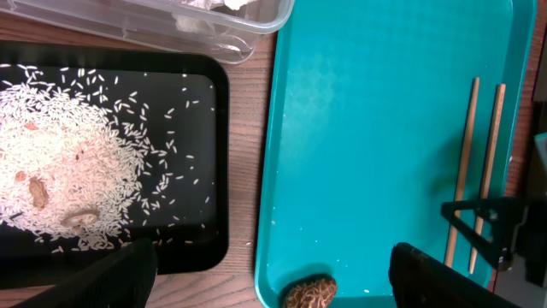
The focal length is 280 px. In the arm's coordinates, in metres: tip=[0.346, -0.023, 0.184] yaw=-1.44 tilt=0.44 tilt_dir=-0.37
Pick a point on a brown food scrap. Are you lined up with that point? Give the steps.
Brown food scrap: at (37, 187)
Where the gripper would land: (231, 173)
Gap right in the picture ≈ -0.168 m
Gap up in the picture ≈ -0.008 m
Picture right, in the arm's axes = (cos(yaw), sin(yaw)) = (cos(-1.44), sin(-1.44)) = (0.130, -0.991)
Picture up, in the arm's axes = (-sin(yaw), cos(yaw)) = (0.991, 0.130)
Move = gap right · picture right + gap up · picture up = -0.168 · (0.130, -0.991) + (-0.008) · (0.991, 0.130) = (-0.030, 0.165) m
New position = tip + move = (0.346, -0.023) + (-0.030, 0.165) = (0.316, 0.142) m
Distance to move = √((-0.030)² + 0.165²) = 0.168 m
Lined up (within 0.02 m)? 0.168 ≥ 0.02, so no
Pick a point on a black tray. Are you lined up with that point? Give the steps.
Black tray: at (31, 268)
Where the gripper would land: (231, 173)
Gap right in the picture ≈ -0.175 m
Gap up in the picture ≈ -0.079 m
Picture right, in the arm's axes = (cos(yaw), sin(yaw)) = (cos(-1.44), sin(-1.44)) = (0.130, -0.991)
Picture up, in the arm's axes = (-sin(yaw), cos(yaw)) = (0.991, 0.130)
Move = gap right · picture right + gap up · picture up = -0.175 · (0.130, -0.991) + (-0.079) · (0.991, 0.130) = (-0.101, 0.163) m
New position = tip + move = (0.346, -0.023) + (-0.101, 0.163) = (0.245, 0.140) m
Distance to move = √((-0.101)² + 0.163²) = 0.192 m
Lined up (within 0.02 m)? 0.192 ≥ 0.02, so no
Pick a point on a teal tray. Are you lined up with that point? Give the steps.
Teal tray: at (380, 60)
Where the gripper would land: (231, 173)
Gap right in the picture ≈ 0.160 m
Gap up in the picture ≈ 0.122 m
Picture right, in the arm's axes = (cos(yaw), sin(yaw)) = (cos(-1.44), sin(-1.44)) = (0.130, -0.991)
Picture up, in the arm's axes = (-sin(yaw), cos(yaw)) = (0.991, 0.130)
Move = gap right · picture right + gap up · picture up = 0.160 · (0.130, -0.991) + 0.122 · (0.991, 0.130) = (0.142, -0.143) m
New position = tip + move = (0.346, -0.023) + (0.142, -0.143) = (0.488, -0.166) m
Distance to move = √(0.142² + (-0.143)²) = 0.202 m
Lined up (within 0.02 m)? 0.202 ≥ 0.02, so no
